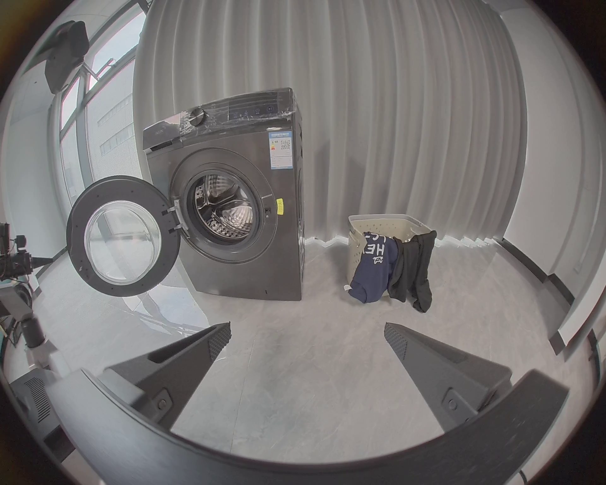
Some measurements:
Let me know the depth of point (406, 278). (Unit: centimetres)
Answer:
around 60.3 centimetres
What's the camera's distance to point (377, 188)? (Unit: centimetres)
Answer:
around 103.5 centimetres
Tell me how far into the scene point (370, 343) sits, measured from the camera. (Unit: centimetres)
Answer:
around 57.1 centimetres
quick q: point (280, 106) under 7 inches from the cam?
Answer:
no
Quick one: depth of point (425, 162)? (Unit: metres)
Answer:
around 0.894 metres
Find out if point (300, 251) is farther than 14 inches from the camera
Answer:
yes
